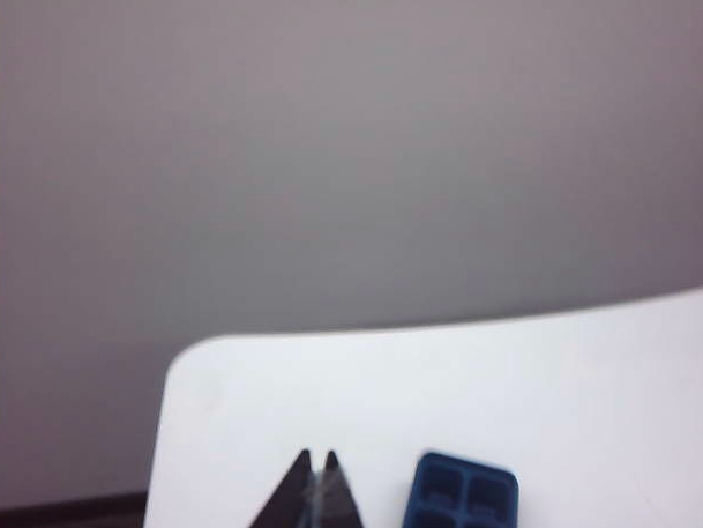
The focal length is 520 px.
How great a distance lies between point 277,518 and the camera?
3.08 inches

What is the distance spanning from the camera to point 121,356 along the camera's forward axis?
86.3cm

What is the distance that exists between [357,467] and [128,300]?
0.557 metres

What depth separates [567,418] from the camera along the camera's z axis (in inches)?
16.24

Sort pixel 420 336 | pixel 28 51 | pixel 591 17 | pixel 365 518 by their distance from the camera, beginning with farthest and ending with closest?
pixel 591 17, pixel 28 51, pixel 420 336, pixel 365 518

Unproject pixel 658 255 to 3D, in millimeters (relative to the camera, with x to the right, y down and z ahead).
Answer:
(571, -15, 964)

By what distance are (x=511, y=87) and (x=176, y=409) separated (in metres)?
0.603

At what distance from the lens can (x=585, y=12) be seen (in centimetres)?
69.6

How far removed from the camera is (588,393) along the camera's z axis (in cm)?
43.6

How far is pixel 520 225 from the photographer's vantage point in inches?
34.22

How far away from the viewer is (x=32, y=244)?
72.3 centimetres

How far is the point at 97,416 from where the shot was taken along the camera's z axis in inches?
36.36

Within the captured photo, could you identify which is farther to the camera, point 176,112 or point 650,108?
point 650,108

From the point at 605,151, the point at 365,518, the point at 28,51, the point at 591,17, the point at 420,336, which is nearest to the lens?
the point at 365,518

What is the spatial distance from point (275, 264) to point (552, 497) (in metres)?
0.554

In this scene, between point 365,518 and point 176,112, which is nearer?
point 365,518

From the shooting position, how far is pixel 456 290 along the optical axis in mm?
921

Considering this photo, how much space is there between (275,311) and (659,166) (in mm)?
680

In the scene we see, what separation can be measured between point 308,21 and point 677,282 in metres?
0.849

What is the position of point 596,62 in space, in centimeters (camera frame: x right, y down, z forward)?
(34.8, -28.6, 73.8)

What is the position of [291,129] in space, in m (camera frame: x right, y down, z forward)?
(-0.081, -0.180, 0.707)

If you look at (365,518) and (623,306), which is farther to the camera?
(623,306)

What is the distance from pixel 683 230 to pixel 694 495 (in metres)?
0.730
